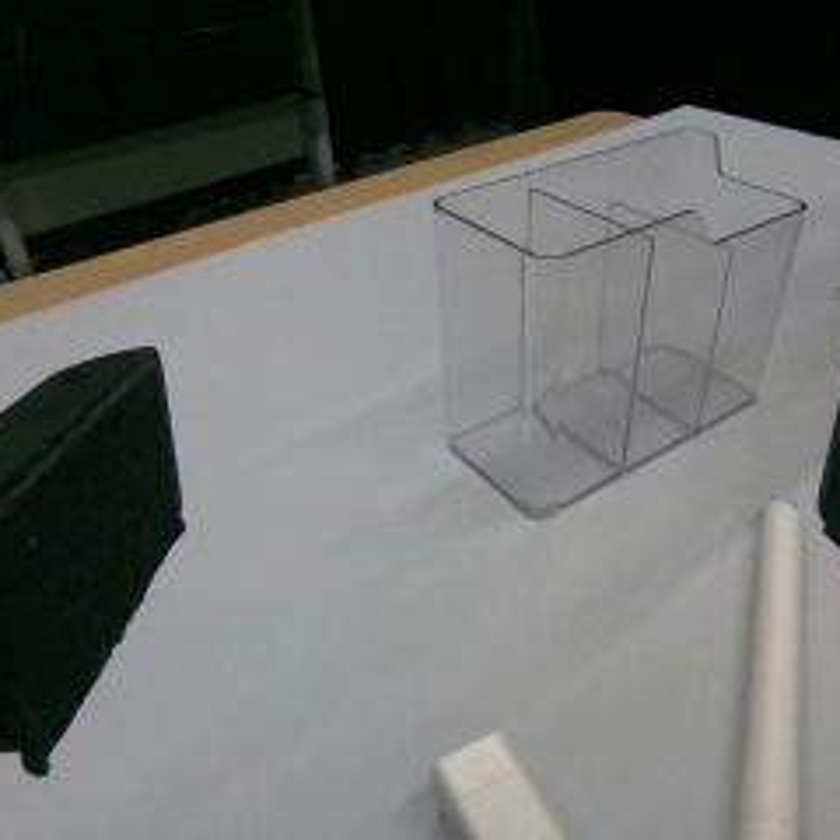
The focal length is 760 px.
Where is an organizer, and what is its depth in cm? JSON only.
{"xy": [614, 253], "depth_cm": 22.6}
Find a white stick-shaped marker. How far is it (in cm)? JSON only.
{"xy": [771, 761], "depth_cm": 18.8}
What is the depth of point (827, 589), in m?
0.244
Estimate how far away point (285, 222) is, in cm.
55.8
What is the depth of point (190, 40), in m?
2.003
